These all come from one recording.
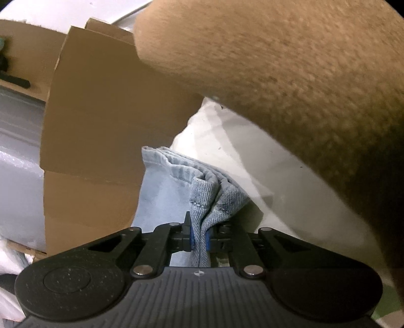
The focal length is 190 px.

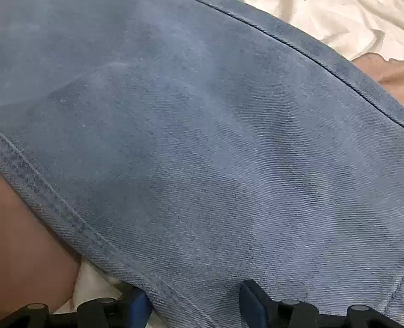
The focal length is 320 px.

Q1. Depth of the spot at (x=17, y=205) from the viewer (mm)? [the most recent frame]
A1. roughly 162 millimetres

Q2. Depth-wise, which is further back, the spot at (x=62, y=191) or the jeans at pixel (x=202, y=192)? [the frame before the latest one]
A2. the spot at (x=62, y=191)

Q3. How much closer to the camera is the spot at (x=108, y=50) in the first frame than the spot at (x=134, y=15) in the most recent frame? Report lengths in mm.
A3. 57 millimetres

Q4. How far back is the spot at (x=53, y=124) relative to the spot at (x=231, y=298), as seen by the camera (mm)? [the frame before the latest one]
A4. roughly 177 millimetres

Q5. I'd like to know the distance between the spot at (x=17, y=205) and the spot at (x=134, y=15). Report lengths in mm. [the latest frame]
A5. roughly 183 millimetres

